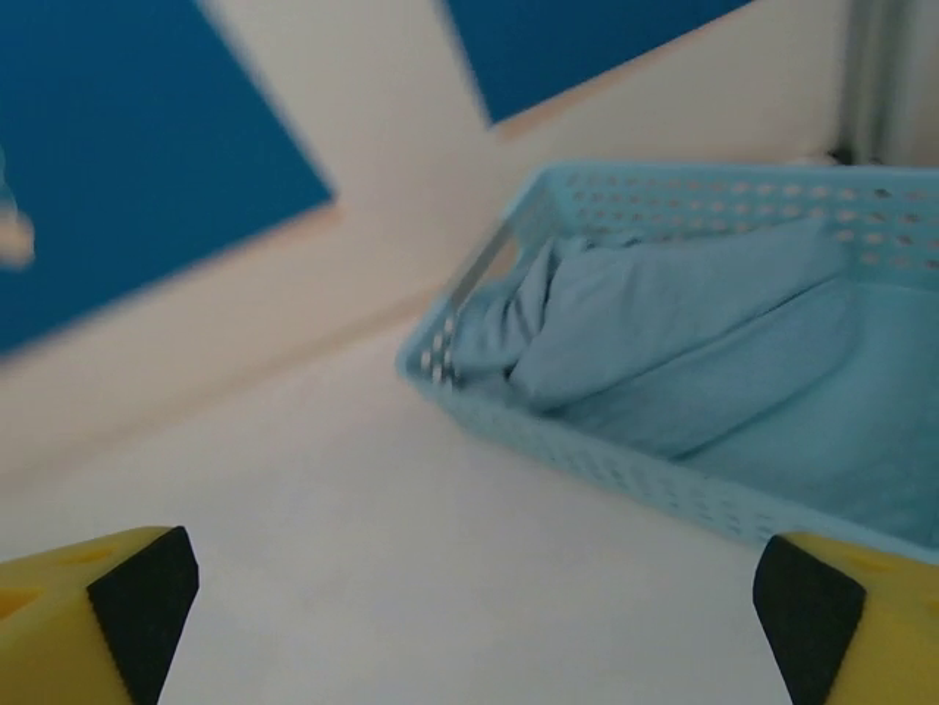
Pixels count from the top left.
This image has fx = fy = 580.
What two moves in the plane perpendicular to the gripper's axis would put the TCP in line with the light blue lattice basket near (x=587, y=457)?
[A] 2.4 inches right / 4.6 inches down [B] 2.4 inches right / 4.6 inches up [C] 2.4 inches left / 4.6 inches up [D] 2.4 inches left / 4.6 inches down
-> [A] 2.4 inches right / 4.6 inches down
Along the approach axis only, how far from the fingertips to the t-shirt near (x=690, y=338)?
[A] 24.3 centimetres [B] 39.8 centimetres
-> [A] 24.3 centimetres
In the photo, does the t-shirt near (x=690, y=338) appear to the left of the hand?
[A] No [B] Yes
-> [A] No
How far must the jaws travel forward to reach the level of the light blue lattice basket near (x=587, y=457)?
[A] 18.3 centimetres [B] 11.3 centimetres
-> [A] 18.3 centimetres
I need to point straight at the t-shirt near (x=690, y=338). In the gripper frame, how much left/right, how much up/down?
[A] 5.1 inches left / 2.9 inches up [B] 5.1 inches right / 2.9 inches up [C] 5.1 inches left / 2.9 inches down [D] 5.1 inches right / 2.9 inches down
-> [D] 5.1 inches right / 2.9 inches down
